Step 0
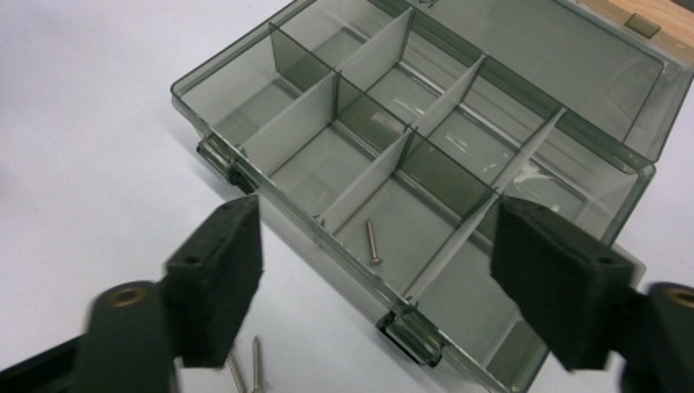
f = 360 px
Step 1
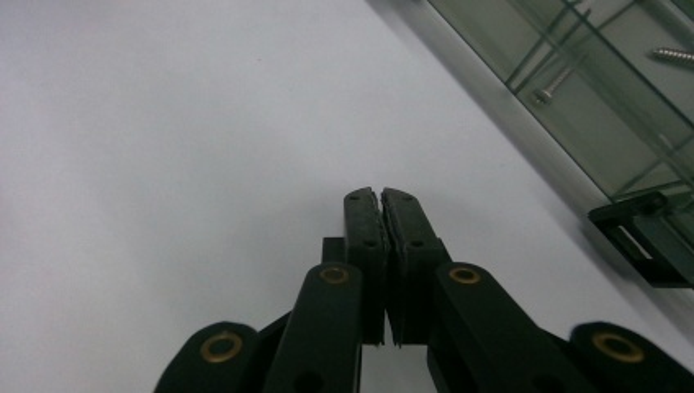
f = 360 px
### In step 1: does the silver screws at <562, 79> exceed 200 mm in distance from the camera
Nope

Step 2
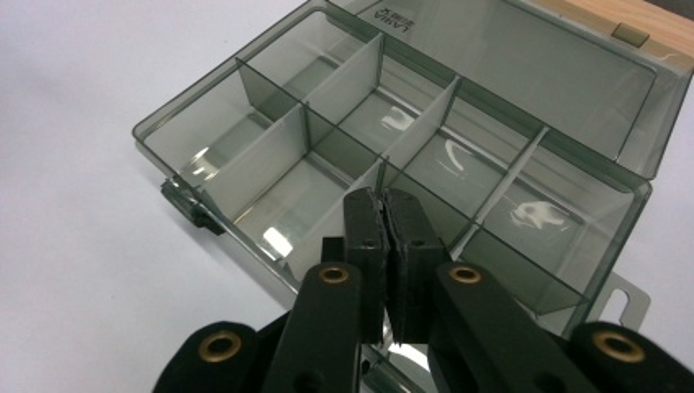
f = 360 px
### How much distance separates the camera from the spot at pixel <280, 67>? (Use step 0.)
211 mm

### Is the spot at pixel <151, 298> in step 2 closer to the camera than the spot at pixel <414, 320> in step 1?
Nope

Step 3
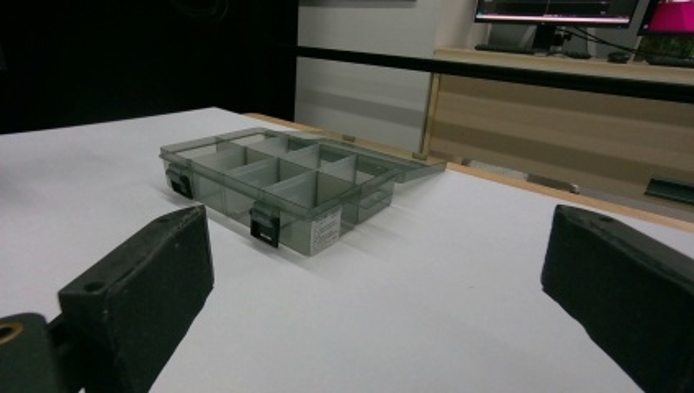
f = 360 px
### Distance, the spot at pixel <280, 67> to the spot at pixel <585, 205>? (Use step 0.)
193 mm

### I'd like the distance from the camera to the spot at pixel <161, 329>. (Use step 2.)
161 mm

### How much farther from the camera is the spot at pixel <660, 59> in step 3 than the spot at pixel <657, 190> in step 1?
1054 mm

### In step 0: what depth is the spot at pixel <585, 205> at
200 mm

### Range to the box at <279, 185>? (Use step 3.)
280 mm

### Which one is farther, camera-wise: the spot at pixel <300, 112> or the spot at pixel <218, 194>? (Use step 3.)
The spot at pixel <300, 112>

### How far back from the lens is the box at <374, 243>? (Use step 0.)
182 mm

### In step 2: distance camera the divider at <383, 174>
163 mm

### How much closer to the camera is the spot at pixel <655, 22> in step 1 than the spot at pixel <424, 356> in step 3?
65 mm

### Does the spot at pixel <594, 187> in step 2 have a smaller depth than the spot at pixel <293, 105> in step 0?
Nope

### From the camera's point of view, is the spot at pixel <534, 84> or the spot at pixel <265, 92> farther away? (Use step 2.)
The spot at pixel <534, 84>

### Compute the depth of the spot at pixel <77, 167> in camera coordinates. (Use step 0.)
190 mm

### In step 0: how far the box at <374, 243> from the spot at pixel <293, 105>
78 mm

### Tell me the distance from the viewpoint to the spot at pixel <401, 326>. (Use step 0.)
141 mm

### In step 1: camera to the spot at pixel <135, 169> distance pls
122 mm

